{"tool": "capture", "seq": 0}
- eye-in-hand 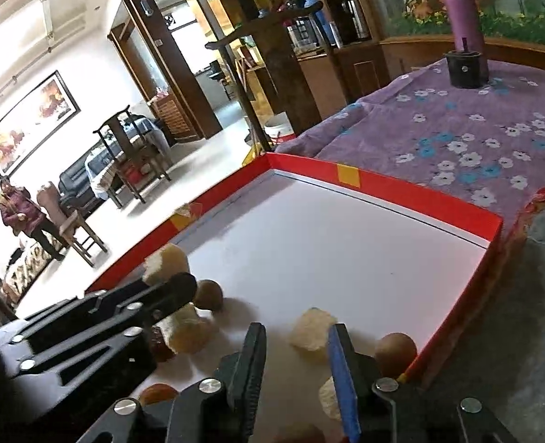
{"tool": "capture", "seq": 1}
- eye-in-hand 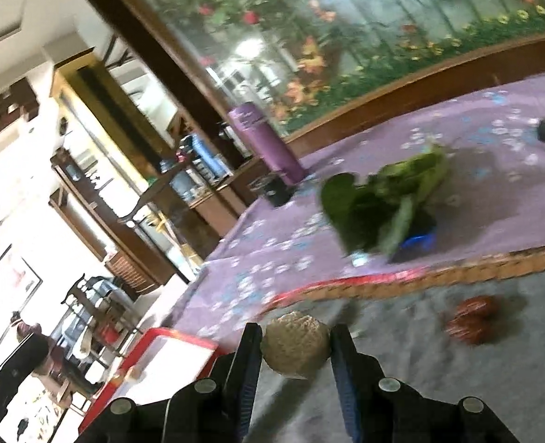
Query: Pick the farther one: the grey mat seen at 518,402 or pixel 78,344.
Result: Pixel 78,344, by depth.
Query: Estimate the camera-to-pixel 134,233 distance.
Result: Roughly 3804 millimeters.
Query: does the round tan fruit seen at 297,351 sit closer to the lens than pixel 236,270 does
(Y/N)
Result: Y
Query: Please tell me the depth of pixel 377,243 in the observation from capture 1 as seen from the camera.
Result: About 278 millimeters.
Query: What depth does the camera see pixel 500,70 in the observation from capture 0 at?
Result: It's 382 millimeters away.
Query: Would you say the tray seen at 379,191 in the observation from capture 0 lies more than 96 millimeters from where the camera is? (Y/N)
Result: Y
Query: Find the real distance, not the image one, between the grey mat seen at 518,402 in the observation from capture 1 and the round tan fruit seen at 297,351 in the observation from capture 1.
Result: It comes to 132 millimeters.
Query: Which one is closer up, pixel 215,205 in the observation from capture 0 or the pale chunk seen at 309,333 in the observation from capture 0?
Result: The pale chunk seen at 309,333 in the observation from capture 0 is nearer the lens.
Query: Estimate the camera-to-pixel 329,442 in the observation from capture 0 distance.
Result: It's roughly 99 millimeters from the lens.
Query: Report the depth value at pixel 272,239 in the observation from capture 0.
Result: I'd say 234 millimeters.
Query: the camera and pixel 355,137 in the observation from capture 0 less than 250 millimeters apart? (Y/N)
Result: N
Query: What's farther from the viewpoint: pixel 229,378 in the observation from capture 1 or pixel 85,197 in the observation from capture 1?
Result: I'd go with pixel 85,197 in the observation from capture 1.
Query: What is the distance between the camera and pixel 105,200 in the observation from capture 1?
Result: I'd say 3608 millimeters.
